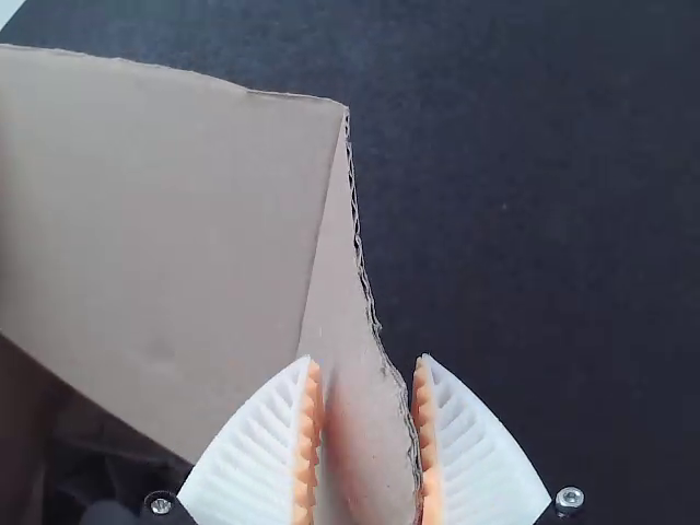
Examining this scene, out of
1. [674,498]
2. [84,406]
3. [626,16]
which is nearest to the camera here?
[674,498]

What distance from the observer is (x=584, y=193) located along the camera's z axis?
0.327 meters

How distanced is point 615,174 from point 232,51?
0.286m

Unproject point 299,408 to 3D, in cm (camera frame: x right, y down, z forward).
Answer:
(-1.3, 3.0, 13.4)

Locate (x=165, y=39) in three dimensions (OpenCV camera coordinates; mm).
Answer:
(-159, -196, 441)

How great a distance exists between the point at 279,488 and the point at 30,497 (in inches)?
10.14

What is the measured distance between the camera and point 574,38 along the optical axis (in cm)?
37.9

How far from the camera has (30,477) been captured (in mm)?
278

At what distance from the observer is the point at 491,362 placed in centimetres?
29.5

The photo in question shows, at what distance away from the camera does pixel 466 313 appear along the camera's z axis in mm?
308

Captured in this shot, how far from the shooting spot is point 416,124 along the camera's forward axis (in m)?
0.363

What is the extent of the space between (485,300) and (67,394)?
24.1 centimetres

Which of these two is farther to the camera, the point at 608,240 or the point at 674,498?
the point at 608,240

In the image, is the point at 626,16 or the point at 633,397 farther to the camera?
the point at 626,16

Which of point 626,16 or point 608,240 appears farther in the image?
point 626,16

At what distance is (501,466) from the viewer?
11.0cm

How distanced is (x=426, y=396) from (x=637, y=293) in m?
0.211

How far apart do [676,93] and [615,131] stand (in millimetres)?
71

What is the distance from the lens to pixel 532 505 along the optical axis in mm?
97

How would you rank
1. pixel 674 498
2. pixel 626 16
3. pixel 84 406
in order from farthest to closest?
pixel 626 16, pixel 84 406, pixel 674 498

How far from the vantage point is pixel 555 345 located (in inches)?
11.55

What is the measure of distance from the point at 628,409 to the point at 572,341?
48 mm

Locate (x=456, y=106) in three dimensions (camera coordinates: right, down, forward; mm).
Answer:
(62, -107, 365)
